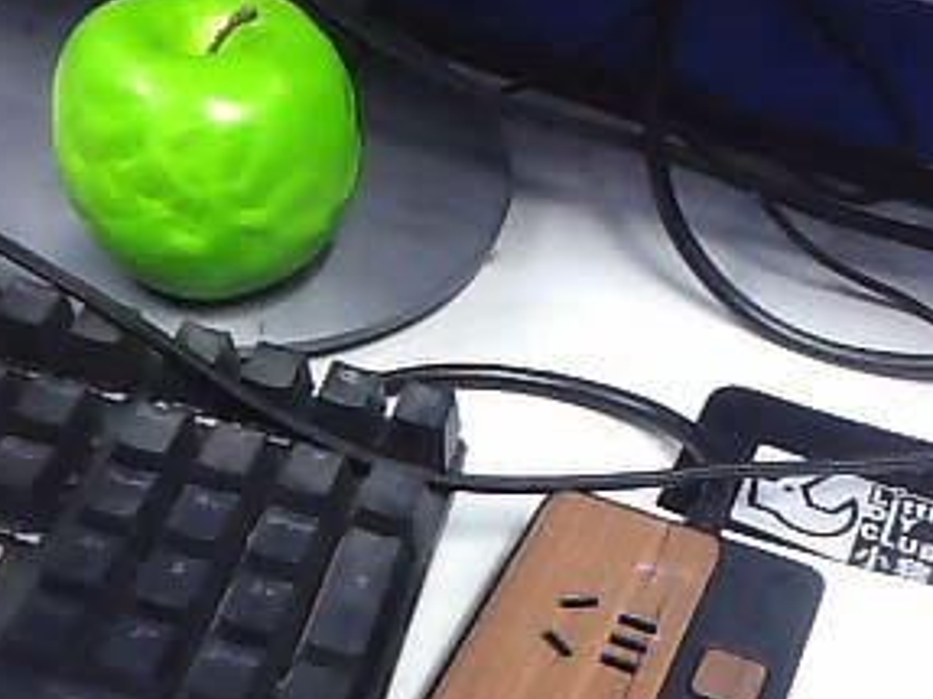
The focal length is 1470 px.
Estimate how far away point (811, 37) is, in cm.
53.1
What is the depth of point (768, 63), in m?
0.541
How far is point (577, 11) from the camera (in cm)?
53.7
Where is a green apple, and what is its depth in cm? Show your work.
Pixel: (206, 138)
Opposite edges: (53, 143), (359, 143)
Span in the image = 359 - 53 = 306 px
Physical span ≈ 7.8 cm
Depth = focal length × physical span / span in the image = 1470 × 7.8 / 306 = 37.5 cm
